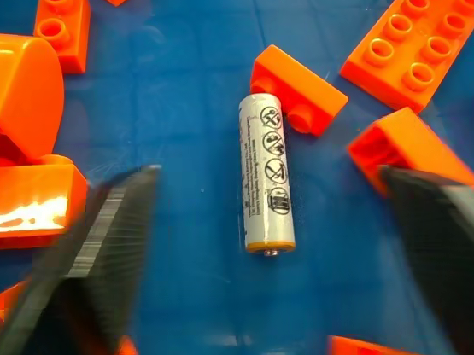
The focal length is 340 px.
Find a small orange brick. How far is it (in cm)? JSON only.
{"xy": [299, 90], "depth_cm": 11.4}
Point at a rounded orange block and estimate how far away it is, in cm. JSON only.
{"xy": [3, 81], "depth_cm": 8.4}
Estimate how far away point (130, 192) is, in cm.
7.7
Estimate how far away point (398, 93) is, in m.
0.127
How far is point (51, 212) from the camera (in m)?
0.088
